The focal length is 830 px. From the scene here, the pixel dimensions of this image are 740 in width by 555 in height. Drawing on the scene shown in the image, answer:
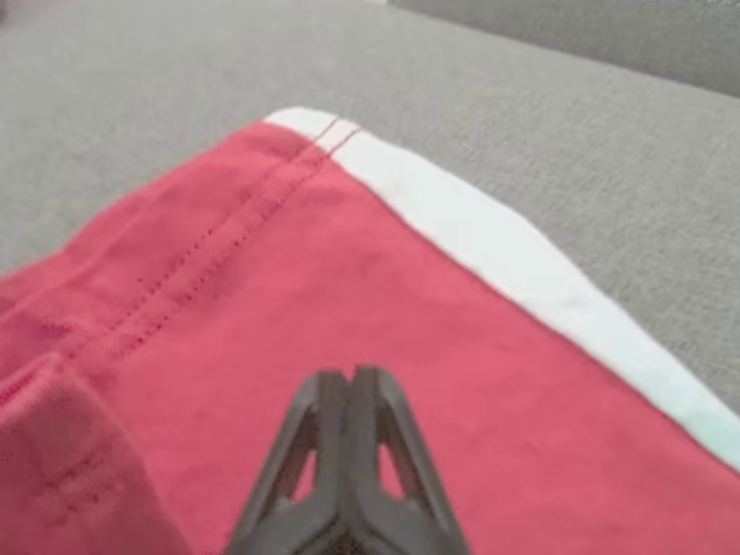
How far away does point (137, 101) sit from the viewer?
30.7 cm

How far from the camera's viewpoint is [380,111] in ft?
0.956

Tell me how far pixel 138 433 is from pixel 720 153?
0.686 ft

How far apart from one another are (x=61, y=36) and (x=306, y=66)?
11.7 cm

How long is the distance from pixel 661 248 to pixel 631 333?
94 millimetres

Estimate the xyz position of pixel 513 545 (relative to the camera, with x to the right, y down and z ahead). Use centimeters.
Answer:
(2.3, 4.3, 13.0)

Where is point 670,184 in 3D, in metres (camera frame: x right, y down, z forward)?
(0.090, -0.028, 0.254)

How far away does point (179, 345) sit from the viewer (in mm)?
144

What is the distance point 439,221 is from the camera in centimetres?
16.0

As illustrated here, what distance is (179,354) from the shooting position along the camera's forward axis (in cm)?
14.3

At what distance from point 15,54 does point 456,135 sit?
195mm

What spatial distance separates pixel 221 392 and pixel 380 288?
35 millimetres

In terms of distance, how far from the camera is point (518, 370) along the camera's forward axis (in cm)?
14.5

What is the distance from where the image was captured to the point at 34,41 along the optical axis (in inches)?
14.08

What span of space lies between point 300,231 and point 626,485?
7.3cm

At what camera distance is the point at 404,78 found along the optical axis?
31.3cm

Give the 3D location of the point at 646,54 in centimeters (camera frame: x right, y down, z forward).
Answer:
(14.5, -11.7, 44.8)

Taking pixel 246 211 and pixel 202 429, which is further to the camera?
pixel 246 211

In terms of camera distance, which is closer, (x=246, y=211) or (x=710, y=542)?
(x=710, y=542)

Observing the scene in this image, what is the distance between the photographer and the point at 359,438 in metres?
0.089
